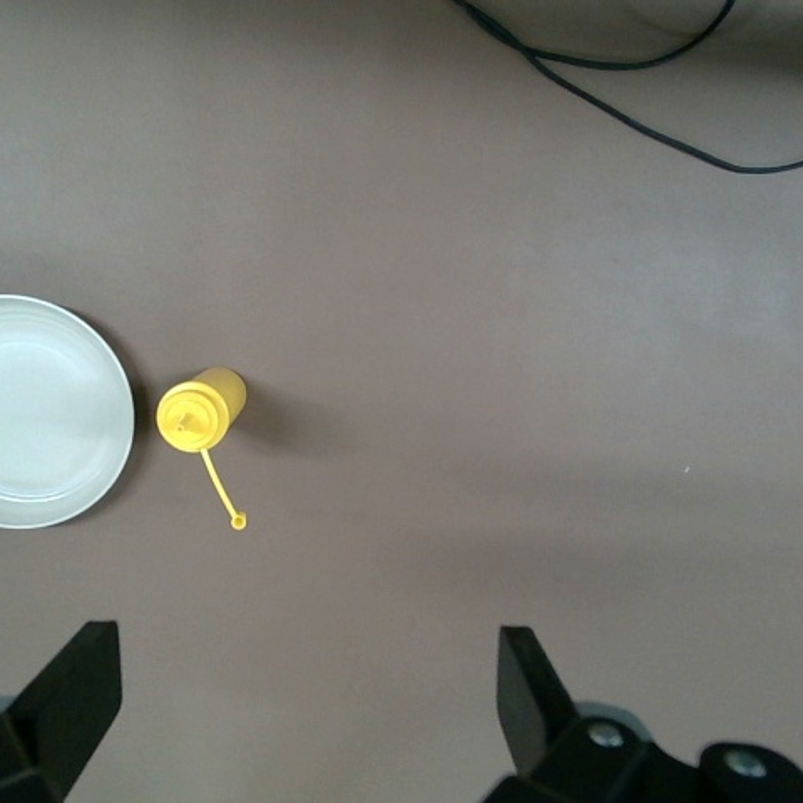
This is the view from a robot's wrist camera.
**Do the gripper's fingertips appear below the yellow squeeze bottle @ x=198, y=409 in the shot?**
yes

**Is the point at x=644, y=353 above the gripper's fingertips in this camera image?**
yes

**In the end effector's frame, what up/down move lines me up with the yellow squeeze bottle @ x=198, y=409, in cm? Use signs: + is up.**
2.7

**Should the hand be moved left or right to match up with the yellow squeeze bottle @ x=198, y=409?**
left

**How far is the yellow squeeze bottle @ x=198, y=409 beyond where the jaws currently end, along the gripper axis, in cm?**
26.3

